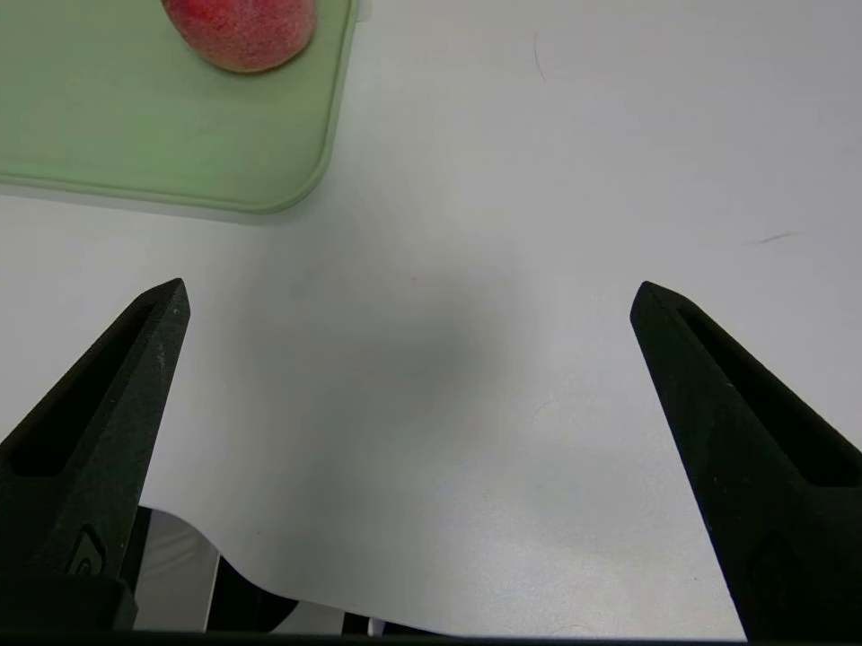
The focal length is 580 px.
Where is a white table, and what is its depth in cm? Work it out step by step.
Location: (496, 180)
Opposite edges: (352, 41), (352, 610)
Size in the image = 610 - 41 = 569 px
Physical size ≈ 26.7 cm
Distance from the camera = focal length · physical size / size in the image = 580 · 26.7 / 569 = 27.2 cm
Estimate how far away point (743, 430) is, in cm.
8.1
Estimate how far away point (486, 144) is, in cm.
27.2
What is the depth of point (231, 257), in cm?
28.1
